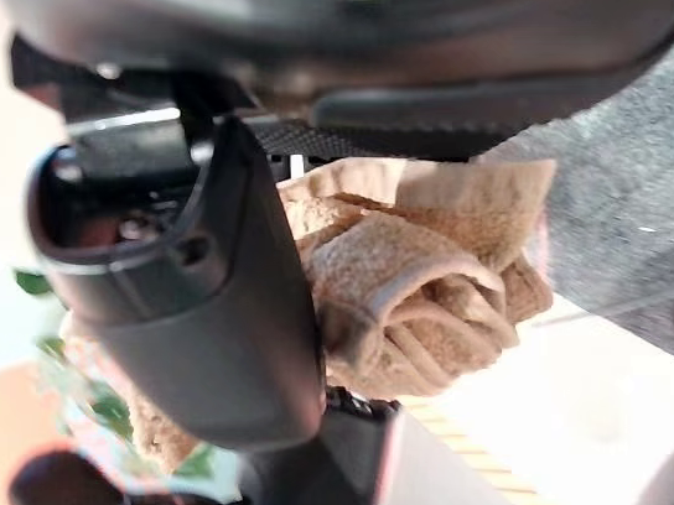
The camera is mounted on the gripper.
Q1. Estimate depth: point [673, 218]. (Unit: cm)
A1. Approx. 46.5 centimeters

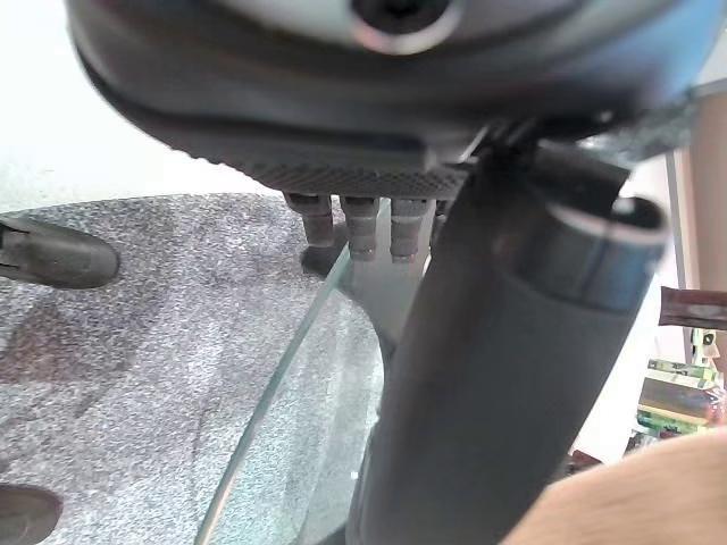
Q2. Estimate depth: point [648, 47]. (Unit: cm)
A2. Approx. 4.0 centimeters

